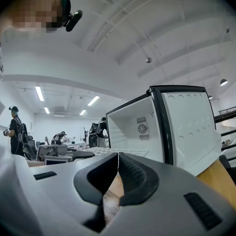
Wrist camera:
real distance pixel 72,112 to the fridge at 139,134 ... 5.56 m
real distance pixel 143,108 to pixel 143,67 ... 3.18 m
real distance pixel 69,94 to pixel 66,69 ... 2.38 m
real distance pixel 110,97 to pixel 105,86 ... 2.11 m
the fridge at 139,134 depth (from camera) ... 0.56 m
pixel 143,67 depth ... 2.57 m
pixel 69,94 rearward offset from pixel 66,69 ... 1.95 m
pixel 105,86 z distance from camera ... 1.72 m
